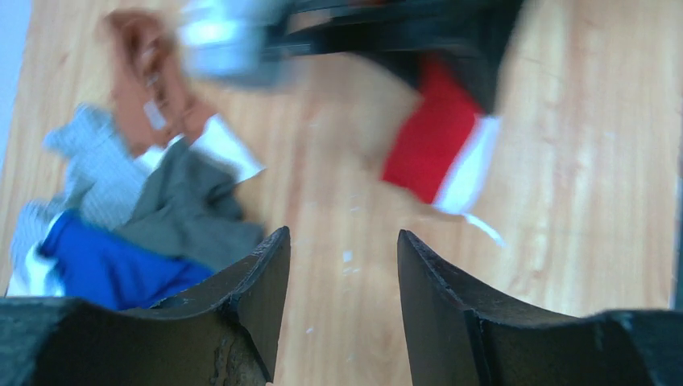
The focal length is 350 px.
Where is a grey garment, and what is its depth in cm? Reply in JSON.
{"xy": [186, 224], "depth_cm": 27.4}
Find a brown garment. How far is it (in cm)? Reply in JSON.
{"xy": [159, 112], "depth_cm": 33.8}
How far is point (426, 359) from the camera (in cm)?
9.6
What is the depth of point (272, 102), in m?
0.321
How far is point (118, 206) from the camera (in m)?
0.361
